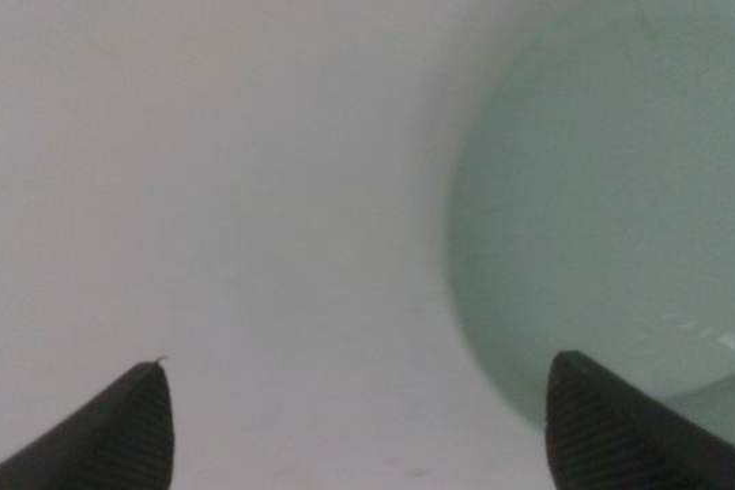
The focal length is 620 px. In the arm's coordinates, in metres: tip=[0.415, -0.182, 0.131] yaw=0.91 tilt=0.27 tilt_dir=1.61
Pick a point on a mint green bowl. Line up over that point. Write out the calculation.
Mint green bowl: at (625, 204)
Spot straight below the gripper: (287, 275)
Error right in the picture ≈ 0.131 m
Error up in the picture ≈ 0.020 m
Picture right, in the arm's axes = (cos(yaw), sin(yaw)) = (cos(0.91), sin(0.91)) = (0.614, 0.790)
Picture up, in the arm's axes = (-sin(yaw), cos(yaw)) = (-0.790, 0.614)
Move = error right × picture right + error up × picture up = 0.131 × (0.614, 0.790) + 0.020 × (-0.790, 0.614) = (0.065, 0.116) m
Target = tip + move = (0.415, -0.182) + (0.065, 0.116) = (0.480, -0.066) m
Length of the move = √(0.065² + 0.116²) = 0.133 m
Lined up before moving (within 0.02 m)? 0.133 ≥ 0.02, so no
